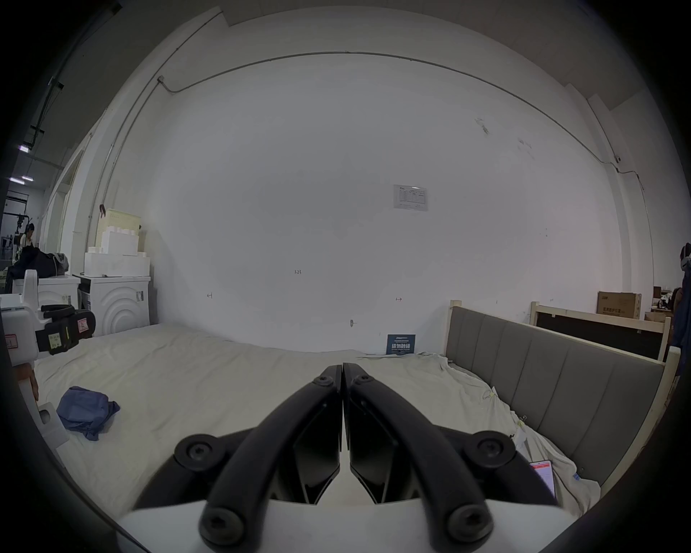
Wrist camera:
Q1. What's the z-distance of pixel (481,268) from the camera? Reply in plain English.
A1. About 117.4 cm from the camera.

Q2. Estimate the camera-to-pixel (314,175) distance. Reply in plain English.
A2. Maybe 119.6 cm.

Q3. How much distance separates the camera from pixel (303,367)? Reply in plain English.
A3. 88.7 cm, roughly.

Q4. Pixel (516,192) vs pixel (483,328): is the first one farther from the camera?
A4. yep

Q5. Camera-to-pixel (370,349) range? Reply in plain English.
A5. It's 118.1 cm away.

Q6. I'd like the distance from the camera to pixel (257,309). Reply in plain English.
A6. It's about 119.3 cm away.

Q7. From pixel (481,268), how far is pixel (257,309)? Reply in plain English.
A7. About 148.4 cm, straight-line.

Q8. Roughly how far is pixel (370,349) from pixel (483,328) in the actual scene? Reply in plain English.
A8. About 66.4 cm apart.

